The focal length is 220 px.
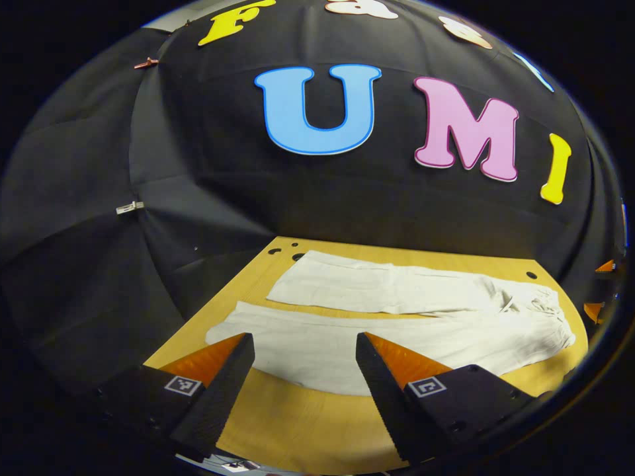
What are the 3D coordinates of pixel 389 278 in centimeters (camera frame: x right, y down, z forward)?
(19.7, 12.4, 54.1)

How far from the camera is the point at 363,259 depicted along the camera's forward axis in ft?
2.13

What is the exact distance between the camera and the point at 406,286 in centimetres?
50.5

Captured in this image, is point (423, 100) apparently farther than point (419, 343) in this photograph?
Yes

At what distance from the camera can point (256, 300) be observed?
458 mm

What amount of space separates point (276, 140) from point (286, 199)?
0.22 metres

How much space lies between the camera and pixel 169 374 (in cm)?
6.4

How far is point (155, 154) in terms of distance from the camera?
52.0 centimetres

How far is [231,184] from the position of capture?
0.65 meters

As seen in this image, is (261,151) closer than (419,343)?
No

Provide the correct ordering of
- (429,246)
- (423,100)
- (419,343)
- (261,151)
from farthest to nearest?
(429,246) → (261,151) → (423,100) → (419,343)

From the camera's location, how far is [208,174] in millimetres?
633

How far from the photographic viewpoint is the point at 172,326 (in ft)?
2.00

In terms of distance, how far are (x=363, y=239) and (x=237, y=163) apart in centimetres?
50.5

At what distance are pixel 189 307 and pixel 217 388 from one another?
0.81 metres

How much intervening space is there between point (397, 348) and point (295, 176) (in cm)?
57.5

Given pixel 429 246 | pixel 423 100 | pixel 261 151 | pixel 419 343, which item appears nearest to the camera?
pixel 419 343

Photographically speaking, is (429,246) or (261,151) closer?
(261,151)

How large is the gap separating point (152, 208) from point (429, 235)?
0.94m

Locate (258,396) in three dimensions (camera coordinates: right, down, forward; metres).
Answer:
(-0.085, 0.269, 0.221)

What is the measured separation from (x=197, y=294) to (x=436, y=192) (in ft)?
3.07

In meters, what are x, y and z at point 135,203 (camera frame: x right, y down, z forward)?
(-0.590, -0.131, 0.495)

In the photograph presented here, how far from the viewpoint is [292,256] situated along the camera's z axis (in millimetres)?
668
